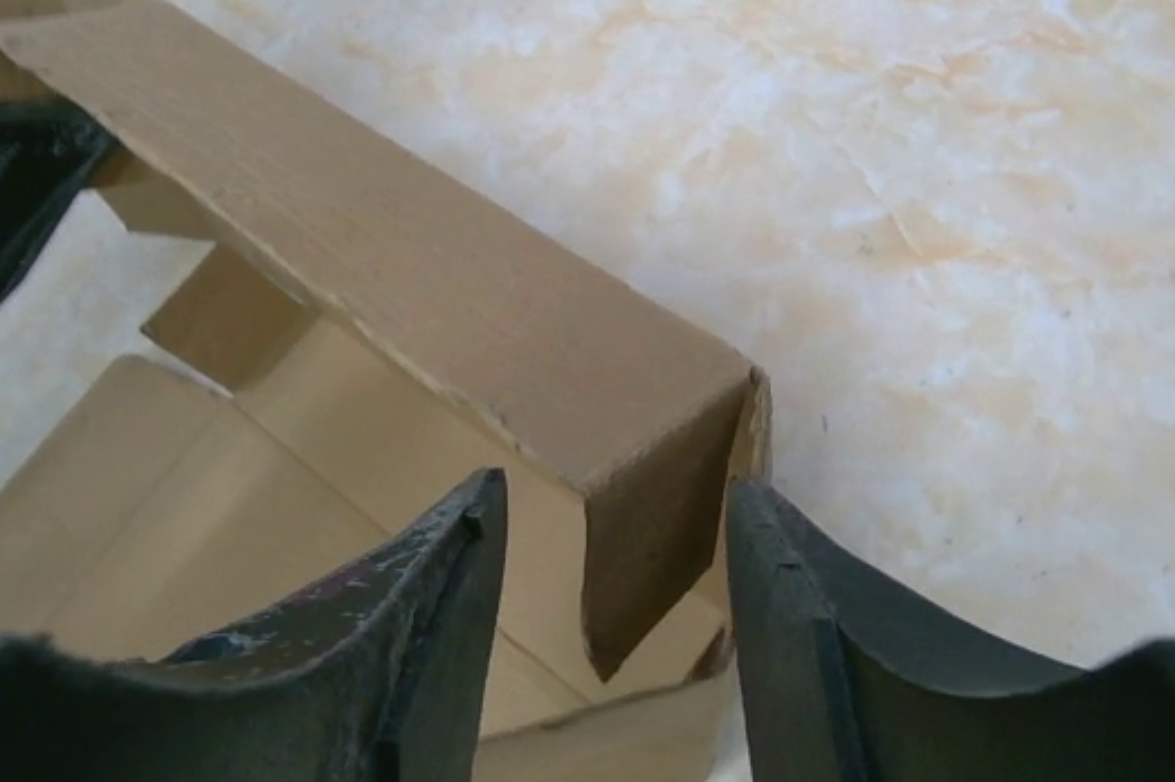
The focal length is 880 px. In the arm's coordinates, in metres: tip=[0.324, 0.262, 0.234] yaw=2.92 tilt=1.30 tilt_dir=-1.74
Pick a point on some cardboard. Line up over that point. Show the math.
Cardboard: pixel (387, 340)
Spot straight below the gripper: (637, 549)
Offset right in the picture ≈ -0.046 m
Offset up in the picture ≈ 0.037 m
Picture right, in the arm's axes = (cos(yaw), sin(yaw)) = (cos(2.92), sin(2.92)) = (-0.976, 0.220)
Picture up, in the arm's axes = (-sin(yaw), cos(yaw)) = (-0.220, -0.976)
Move = offset right × picture right + offset up × picture up = -0.046 × (-0.976, 0.220) + 0.037 × (-0.220, -0.976) = (0.037, -0.046) m
Target = tip + move = (0.324, 0.262) + (0.037, -0.046) = (0.361, 0.216) m
Length of the move = √(0.037² + (-0.046)²) = 0.059 m
Lined up already (within 0.02 m)? 0.059 ≥ 0.02, so no
